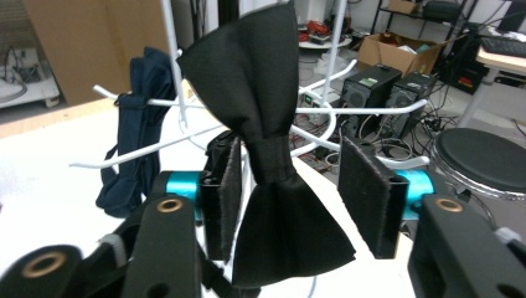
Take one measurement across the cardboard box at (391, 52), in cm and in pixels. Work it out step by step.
Actual size ≈ 63.9 cm
Endpoints: (360, 48), (436, 59)
Size in pixels = √((436 − 360)² + (59 − 48)²) = 77 px
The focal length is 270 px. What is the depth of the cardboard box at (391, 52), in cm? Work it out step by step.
Depth = focal length × actual size ÷ size in pixels = 270 × 63.9 ÷ 77 = 224.1 cm
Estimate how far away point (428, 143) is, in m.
1.666
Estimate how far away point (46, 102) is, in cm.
174.7
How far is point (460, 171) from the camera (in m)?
0.827
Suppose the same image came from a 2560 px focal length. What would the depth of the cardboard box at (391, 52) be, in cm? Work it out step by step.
Depth = focal length × actual size ÷ size in pixels = 2560 × 63.9 ÷ 77 = 2124.5 cm
